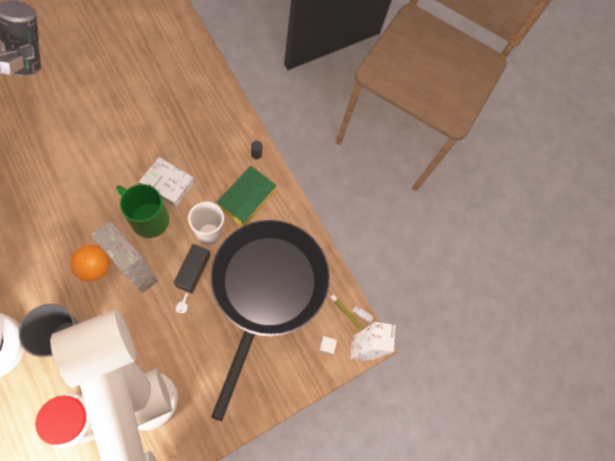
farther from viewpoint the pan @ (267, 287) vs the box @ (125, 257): The pan
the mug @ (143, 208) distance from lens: 1066 mm
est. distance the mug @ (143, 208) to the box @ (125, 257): 236 mm
